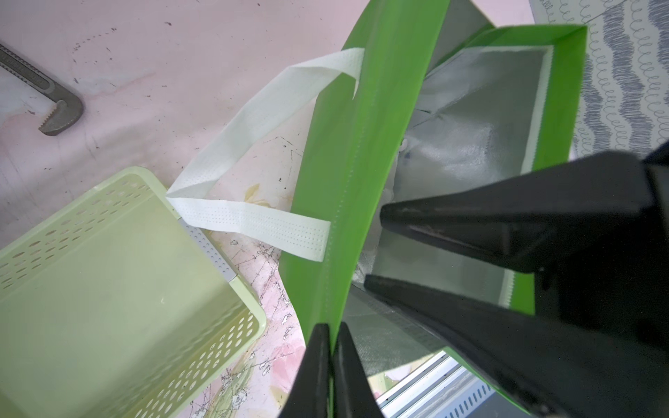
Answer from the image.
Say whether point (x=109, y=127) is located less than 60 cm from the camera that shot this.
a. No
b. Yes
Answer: b
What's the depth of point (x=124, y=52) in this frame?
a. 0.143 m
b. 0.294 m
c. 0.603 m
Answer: b
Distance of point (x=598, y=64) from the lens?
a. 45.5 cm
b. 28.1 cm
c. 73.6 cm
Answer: a
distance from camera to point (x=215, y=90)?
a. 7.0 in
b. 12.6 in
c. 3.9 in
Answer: b
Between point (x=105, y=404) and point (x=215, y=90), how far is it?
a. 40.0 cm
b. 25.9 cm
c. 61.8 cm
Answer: a
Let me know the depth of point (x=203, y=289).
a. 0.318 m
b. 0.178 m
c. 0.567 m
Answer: a
